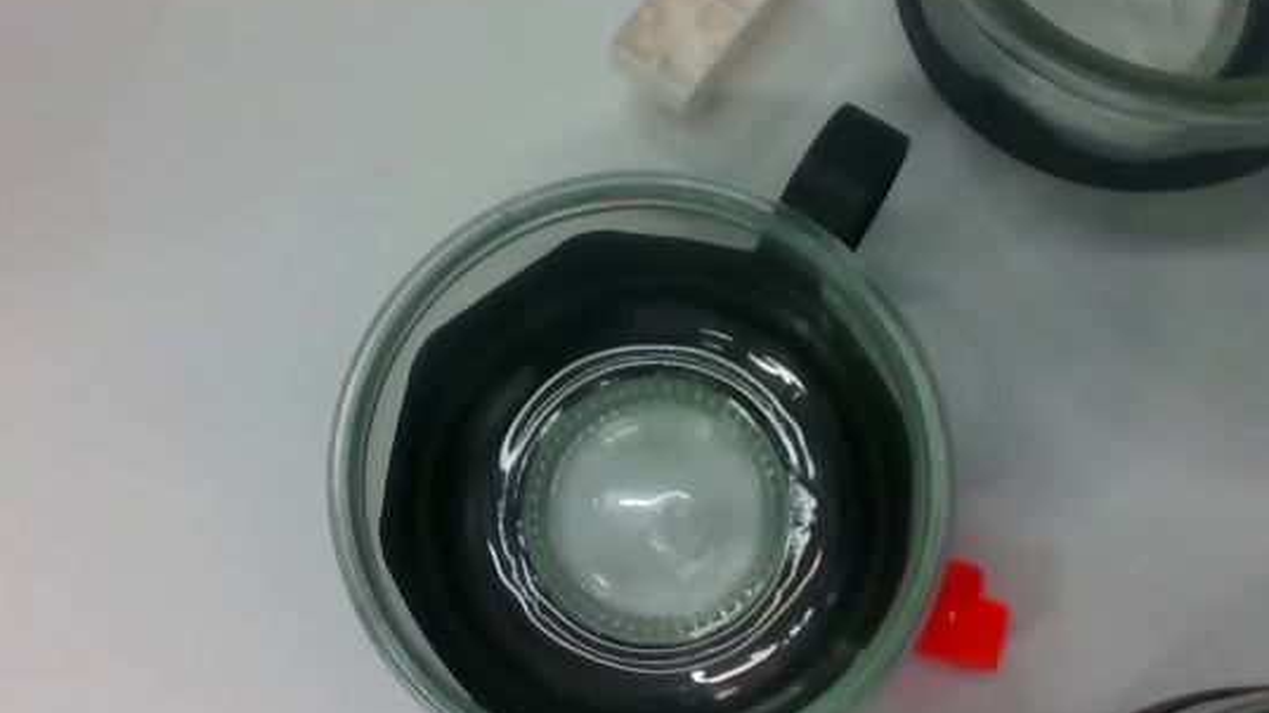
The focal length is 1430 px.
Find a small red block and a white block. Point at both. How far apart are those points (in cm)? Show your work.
Small red block: at (965, 619), depth: about 20.6 cm
White block: at (707, 1), depth: about 22.9 cm
Difference across the image: about 10.1 cm
Depth difference = 22.9 - 20.6 = 2.3 cm
Straight-line distance = sqrt(difference across the image^2 + depth difference^2) = sqrt(10.1^2 + 2.3^2) = 10.4 cm
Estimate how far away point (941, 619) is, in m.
0.207
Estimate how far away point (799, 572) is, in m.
0.207
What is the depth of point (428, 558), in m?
0.200
